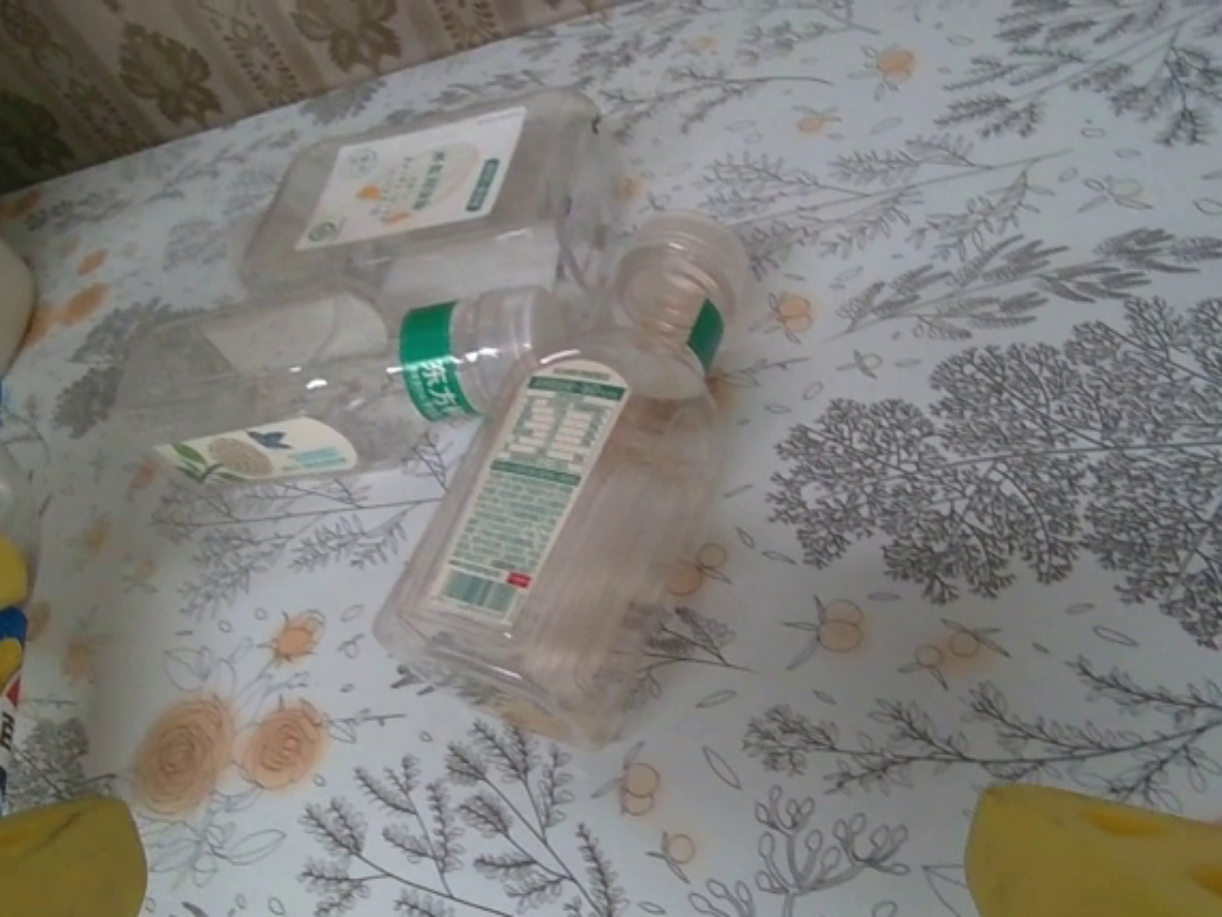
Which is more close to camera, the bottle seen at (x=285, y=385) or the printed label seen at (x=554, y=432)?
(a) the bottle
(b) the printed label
b
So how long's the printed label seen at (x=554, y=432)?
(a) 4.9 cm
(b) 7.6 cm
b
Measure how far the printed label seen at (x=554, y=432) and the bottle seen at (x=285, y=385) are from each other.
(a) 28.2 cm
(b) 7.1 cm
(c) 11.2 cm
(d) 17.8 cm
c
